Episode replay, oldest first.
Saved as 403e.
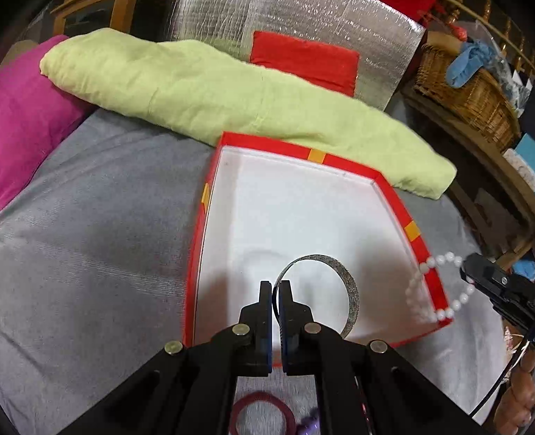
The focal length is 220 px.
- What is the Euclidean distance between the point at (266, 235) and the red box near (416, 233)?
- That's roughly 206 millimeters.
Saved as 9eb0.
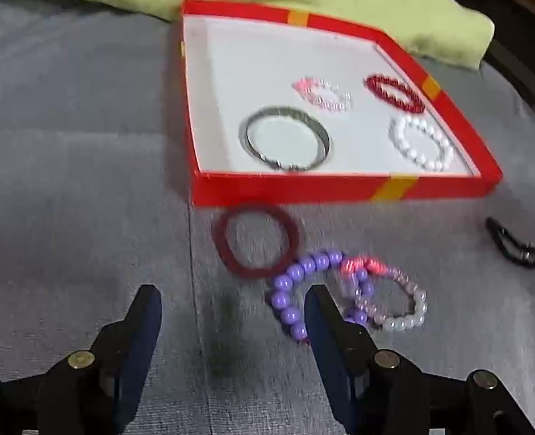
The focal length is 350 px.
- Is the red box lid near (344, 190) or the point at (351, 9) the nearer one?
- Pretty sure it's the red box lid near (344, 190).
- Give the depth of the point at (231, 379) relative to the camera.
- The point at (231, 379) sits about 149 millimeters away.
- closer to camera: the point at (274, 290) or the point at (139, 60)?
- The point at (274, 290) is closer.
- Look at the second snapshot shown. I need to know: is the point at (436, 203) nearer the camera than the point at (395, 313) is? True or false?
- false
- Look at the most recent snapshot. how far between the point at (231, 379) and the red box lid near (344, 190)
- About 132 millimeters.
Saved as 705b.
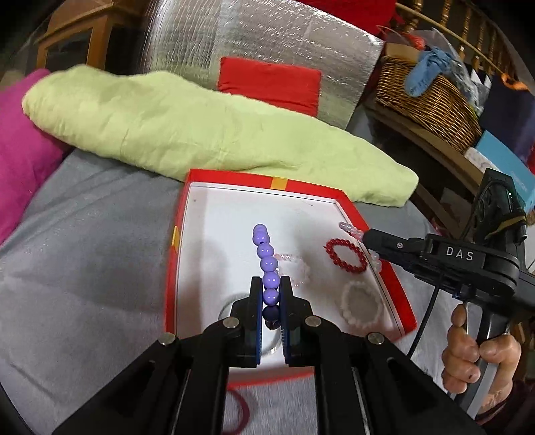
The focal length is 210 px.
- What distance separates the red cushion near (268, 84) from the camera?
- The camera is 638 millimeters from the red cushion near (268, 84).
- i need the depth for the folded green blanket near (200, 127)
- The camera is 266 millimeters from the folded green blanket near (200, 127).
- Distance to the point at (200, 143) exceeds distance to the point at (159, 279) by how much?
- Depth difference is 84 millimeters.
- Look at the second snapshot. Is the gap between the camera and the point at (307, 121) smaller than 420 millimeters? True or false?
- true
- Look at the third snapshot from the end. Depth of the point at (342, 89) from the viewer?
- 657 millimeters, roughly.
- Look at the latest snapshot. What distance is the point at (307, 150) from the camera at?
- Close to 368 millimeters.
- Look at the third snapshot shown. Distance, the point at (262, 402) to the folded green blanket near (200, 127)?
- Straight line: 339 millimeters.
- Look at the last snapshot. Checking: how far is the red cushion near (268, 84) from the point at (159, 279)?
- Straight line: 763 millimeters.
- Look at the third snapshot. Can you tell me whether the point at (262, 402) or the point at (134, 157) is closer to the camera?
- The point at (262, 402) is nearer.
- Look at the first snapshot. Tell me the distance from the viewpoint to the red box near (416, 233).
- It's 238 millimeters away.
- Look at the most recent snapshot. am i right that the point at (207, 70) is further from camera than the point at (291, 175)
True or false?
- true
